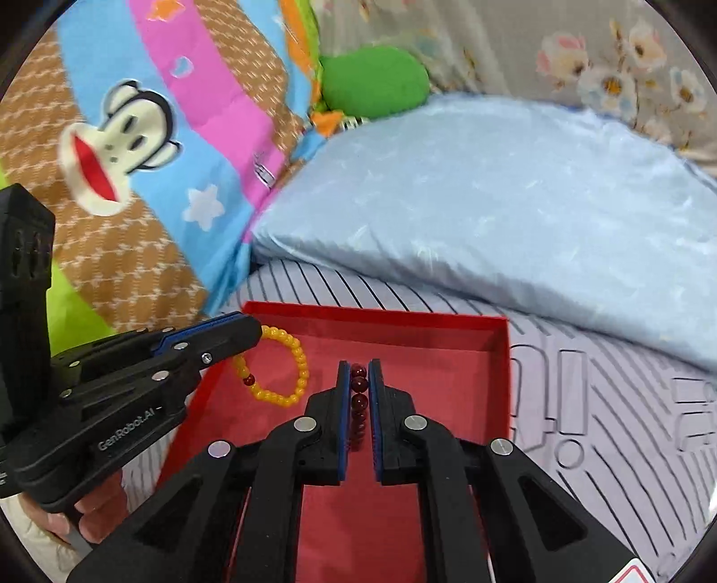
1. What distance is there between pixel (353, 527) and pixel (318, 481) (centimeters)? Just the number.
13.8
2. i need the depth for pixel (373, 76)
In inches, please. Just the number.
24.0
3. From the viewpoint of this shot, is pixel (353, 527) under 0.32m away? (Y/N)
Y
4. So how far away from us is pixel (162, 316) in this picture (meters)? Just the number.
0.282
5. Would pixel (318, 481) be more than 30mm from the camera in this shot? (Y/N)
Y
